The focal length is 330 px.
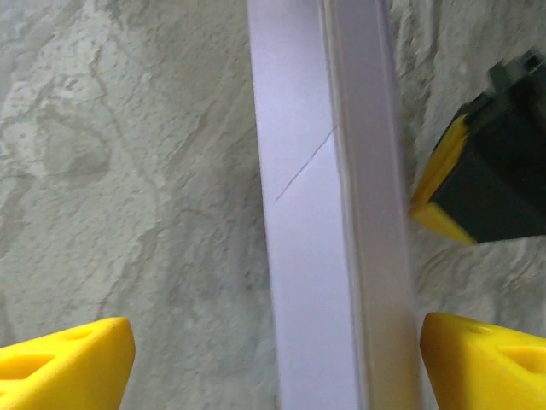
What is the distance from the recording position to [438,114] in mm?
286

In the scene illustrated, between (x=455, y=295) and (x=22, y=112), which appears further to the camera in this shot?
(x=455, y=295)

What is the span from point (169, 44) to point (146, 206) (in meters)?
0.091

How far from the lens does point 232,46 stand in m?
0.202

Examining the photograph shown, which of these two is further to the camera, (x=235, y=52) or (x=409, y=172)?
(x=409, y=172)

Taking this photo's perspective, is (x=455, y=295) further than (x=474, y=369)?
Yes

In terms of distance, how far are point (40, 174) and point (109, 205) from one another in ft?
0.106

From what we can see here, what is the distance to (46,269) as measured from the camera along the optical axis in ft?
0.492

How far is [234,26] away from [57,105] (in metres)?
0.111

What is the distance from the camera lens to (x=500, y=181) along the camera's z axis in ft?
0.509

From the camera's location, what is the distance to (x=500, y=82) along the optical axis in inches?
6.55

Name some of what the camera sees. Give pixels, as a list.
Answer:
- paper box [307, 213]

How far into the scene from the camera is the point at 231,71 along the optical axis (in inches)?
7.89

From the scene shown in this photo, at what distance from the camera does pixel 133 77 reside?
0.175 m

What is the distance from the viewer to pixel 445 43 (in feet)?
0.983

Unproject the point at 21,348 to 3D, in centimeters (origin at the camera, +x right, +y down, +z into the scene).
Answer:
(-5.6, 3.2, 7.3)

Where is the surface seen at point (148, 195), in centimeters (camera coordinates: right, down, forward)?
(-6.5, -0.5, 17.3)

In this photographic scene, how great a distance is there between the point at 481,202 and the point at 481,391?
123 mm
